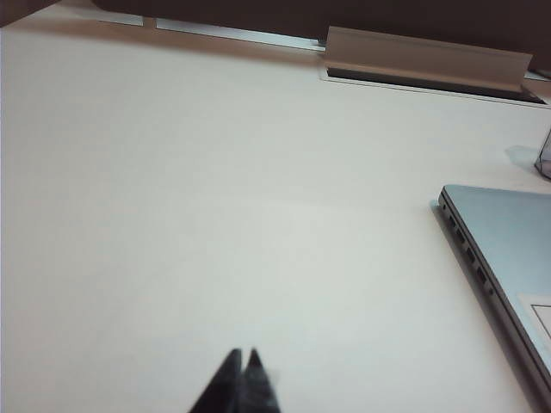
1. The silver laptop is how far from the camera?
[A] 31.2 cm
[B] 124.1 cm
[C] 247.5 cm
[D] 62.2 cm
[A]
